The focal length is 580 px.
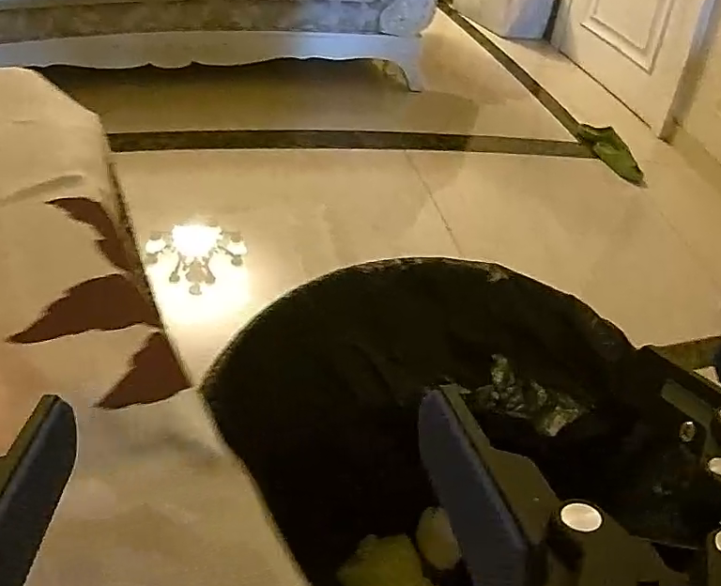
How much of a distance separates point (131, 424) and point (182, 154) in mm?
1385

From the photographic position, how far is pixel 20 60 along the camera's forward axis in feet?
4.679

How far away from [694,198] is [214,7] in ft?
5.516

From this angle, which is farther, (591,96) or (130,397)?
(591,96)

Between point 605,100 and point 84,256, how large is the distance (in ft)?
7.966

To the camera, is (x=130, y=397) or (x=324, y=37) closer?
(x=130, y=397)

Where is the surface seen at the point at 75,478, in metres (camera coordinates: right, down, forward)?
(-0.079, 0.055, 0.145)

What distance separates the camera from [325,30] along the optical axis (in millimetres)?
1664

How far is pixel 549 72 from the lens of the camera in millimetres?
2294

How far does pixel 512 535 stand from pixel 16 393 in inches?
6.09

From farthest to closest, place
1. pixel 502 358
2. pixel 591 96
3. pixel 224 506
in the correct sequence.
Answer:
pixel 591 96, pixel 502 358, pixel 224 506

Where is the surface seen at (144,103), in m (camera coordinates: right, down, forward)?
(-0.636, -0.569, 1.570)

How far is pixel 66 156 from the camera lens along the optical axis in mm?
257

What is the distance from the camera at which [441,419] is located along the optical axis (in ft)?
0.366

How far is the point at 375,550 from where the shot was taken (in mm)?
347

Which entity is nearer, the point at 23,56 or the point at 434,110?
the point at 23,56

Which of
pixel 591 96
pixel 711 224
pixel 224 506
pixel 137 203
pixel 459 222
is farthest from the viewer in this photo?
pixel 591 96

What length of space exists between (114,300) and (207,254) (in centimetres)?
102.2

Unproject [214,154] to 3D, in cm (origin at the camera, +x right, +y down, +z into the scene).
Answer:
(-37.8, -36.4, 144.7)

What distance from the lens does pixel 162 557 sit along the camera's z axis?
0.136 metres

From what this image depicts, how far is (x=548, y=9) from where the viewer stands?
97.69 inches

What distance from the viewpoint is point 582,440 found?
317 mm

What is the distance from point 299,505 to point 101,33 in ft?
5.278
